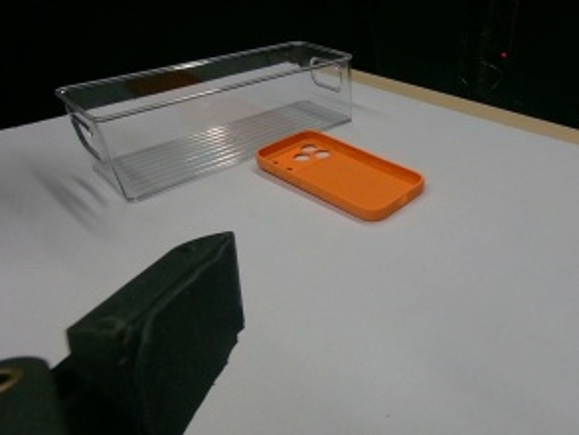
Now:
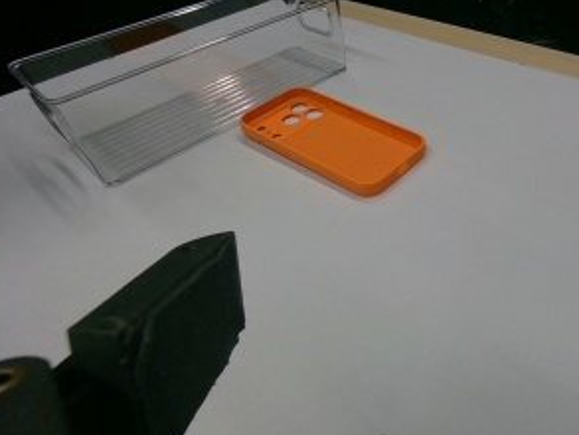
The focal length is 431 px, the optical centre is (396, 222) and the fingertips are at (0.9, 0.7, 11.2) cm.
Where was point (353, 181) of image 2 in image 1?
[359, 206]
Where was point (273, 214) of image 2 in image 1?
[284, 231]
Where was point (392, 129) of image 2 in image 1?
[393, 168]
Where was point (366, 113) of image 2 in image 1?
[370, 154]
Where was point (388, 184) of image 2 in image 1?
[390, 212]
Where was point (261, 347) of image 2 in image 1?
[260, 348]
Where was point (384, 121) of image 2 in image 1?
[386, 161]
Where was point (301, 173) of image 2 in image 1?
[310, 200]
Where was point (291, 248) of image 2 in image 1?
[300, 259]
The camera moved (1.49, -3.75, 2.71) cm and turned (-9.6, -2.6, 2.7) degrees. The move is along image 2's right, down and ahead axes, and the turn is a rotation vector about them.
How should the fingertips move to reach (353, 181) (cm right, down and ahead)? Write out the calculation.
In image 1: (359, 206)
Lens distortion: small
Corrected for the turn = (359, 206) rotated by (9.6, 2.6, -2.7) degrees = (376, 134)
Parallax in y = 134 - 181 = -47 px
Pixels from centre = 134 - 222 = -88 px
Depth = (focal length · move down - pixels from centre · move ahead) / parallax = (431 · (-3.75) - (-88) · 2.71) / (-47) = (-1616.25 - (-238.48)) / (-47) = -1377.77 / (-47) = 29.3 cm
Right of the camera = (x - centre x) · depth / focal length = (353 - 396) · 29.3 / 431 = -2.9 cm
Down from the camera = (y - centre y) · depth / focal length = (181 - 222) · 29.3 / 431 = -2.8 cm
From the fingertips = (right, down, depth) - fingertips = (-2.9, -2.8, 29.3) - (0.9, 0.7, 11.2) = (-3.8, -3.5, 18.1) cm
Between the fingers? no
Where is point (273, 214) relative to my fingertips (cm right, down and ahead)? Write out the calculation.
In image 1: (284, 231)
Lens distortion: small
Corrected for the turn = (284, 231) rotated by (9.6, 2.6, -2.7) degrees = (303, 163)
Parallax in y = 163 - 214 = -51 px
Pixels from centre = 163 - 222 = -59 px
Depth = (focal length · move down - pixels from centre · move ahead) / parallax = (431 · (-3.75) - (-59) · 2.71) / (-51) = (-1616.25 - (-159.89)) / (-51) = -1456.36 / (-51) = 28.6 cm
Right of the camera = (x - centre x) · depth / focal length = (273 - 396) · 28.6 / 431 = -8.2 cm
Down from the camera = (y - centre y) · depth / focal length = (214 - 222) · 28.6 / 431 = -0.5 cm
From the fingertips = (right, down, depth) - fingertips = (-8.2, -0.5, 28.6) - (0.9, 0.7, 11.2) = (-9.1, -1.2, 17.4) cm
Between the fingers? no
